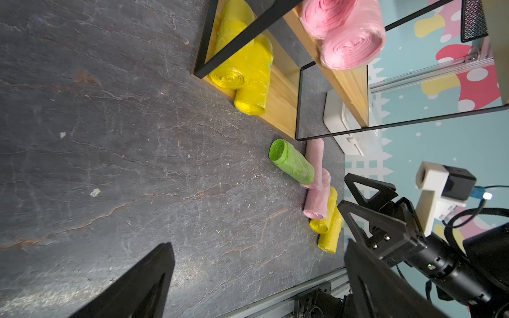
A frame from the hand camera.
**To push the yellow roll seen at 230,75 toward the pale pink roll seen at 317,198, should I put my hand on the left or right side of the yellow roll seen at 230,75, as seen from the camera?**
left

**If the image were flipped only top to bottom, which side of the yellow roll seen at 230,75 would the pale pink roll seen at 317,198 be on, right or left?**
right

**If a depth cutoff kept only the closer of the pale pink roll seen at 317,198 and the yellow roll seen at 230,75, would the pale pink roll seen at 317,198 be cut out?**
yes

